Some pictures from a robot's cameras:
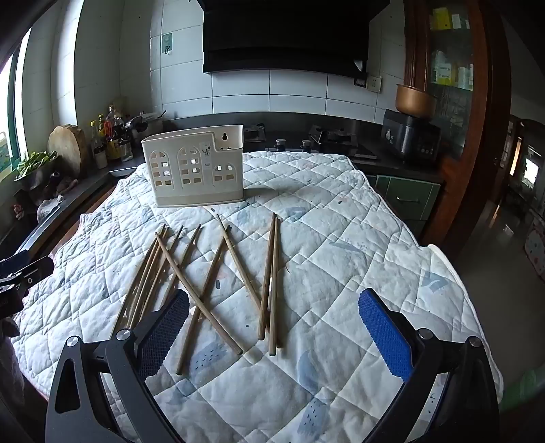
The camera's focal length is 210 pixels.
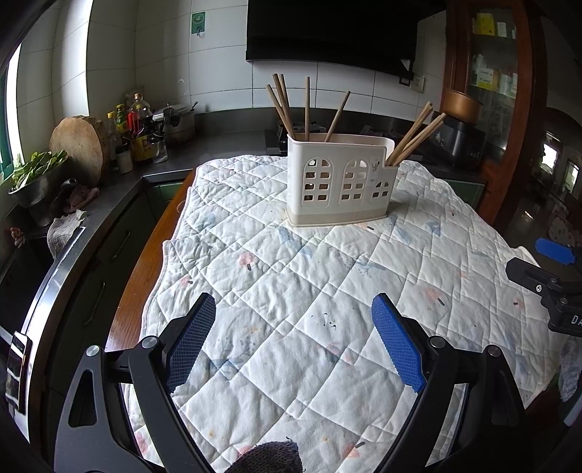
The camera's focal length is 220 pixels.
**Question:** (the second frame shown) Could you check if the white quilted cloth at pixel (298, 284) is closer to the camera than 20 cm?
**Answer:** No.

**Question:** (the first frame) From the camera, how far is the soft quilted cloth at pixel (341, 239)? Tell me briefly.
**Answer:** 32.4 cm.

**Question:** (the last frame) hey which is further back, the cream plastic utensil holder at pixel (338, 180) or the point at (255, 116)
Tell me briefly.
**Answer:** The point at (255, 116) sits farther back.

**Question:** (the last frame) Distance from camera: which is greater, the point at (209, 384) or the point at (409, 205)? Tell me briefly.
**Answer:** Farther: the point at (409, 205)

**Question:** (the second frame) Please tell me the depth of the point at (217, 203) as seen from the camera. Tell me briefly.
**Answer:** Depth: 44.0 cm.

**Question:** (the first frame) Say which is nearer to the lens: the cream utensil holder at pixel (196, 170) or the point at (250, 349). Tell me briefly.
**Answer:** The point at (250, 349) is nearer.

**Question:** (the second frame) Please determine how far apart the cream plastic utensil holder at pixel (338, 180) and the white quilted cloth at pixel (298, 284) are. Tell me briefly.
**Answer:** Roughly 16.9 cm in a straight line.

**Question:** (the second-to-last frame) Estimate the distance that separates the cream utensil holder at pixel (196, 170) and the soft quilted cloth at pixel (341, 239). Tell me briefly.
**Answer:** About 28.3 cm apart.

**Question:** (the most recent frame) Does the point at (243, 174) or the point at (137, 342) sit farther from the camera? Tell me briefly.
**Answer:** The point at (243, 174) is deeper.

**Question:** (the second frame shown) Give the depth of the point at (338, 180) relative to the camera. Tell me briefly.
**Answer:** Somewhere near 33.6 cm.

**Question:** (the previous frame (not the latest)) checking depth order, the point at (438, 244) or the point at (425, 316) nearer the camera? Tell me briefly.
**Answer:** The point at (425, 316) is closer to the camera.

